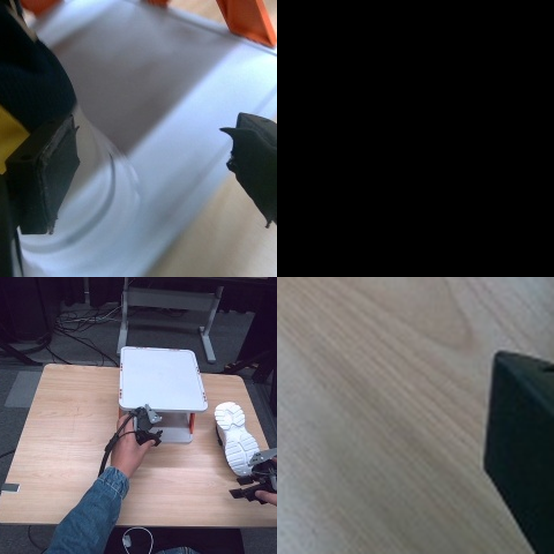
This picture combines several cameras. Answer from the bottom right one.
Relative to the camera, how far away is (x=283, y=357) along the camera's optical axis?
164 mm

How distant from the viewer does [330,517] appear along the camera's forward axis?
0.162m

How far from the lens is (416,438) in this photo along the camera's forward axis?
164 mm

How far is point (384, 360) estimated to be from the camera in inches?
6.49

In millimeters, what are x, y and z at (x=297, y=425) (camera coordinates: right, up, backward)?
(-33, -3, -163)

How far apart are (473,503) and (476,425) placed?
0.068 feet

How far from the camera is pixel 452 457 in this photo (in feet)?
0.538

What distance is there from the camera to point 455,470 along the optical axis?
0.164 metres

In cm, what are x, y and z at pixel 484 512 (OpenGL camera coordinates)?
(1.7, -2.5, -16.3)

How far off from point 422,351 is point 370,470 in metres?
0.036

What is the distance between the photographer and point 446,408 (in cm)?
16.5

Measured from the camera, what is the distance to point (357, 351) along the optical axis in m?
0.165

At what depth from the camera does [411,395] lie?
0.540 feet

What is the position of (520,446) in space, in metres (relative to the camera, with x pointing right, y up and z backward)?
(0.016, -0.005, -0.098)
